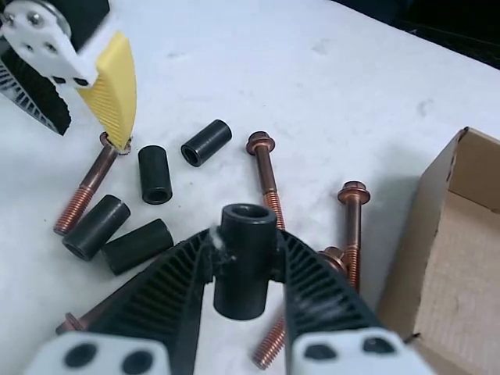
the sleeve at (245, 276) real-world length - 1.7in
